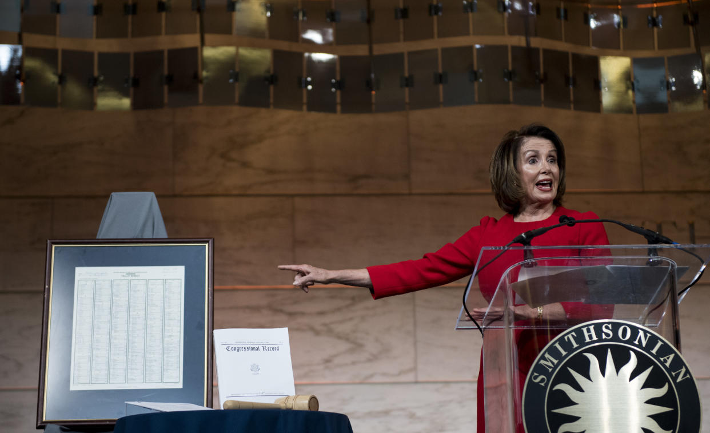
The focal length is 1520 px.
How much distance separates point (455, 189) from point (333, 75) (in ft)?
4.23

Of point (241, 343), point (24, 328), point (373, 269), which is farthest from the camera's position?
point (24, 328)

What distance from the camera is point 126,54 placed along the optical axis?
1111 cm

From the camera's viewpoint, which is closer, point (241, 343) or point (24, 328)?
point (241, 343)

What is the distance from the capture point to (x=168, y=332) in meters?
4.91

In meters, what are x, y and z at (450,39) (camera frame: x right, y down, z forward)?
(0.71, -1.31, 11.26)

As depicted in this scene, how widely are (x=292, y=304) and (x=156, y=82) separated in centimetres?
197

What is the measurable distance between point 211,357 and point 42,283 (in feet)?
17.7

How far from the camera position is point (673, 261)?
3367mm

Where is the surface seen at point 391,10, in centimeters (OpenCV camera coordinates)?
(27, -155, 1143)

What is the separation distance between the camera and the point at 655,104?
36.8ft

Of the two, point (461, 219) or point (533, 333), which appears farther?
point (461, 219)

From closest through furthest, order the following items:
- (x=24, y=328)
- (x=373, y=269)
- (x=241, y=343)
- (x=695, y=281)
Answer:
(x=695, y=281) → (x=241, y=343) → (x=373, y=269) → (x=24, y=328)

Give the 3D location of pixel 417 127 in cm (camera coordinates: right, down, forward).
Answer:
(45, -64, 1090)

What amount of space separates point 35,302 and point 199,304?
17.2 feet

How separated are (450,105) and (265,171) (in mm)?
1444

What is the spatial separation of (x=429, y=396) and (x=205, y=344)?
5.01m

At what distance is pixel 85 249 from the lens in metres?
5.06

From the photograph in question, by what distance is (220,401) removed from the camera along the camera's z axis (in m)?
4.27

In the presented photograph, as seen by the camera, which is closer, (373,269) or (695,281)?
(695,281)

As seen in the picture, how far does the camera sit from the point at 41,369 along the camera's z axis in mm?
4738

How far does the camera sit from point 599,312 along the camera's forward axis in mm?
3150

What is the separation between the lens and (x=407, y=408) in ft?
31.7
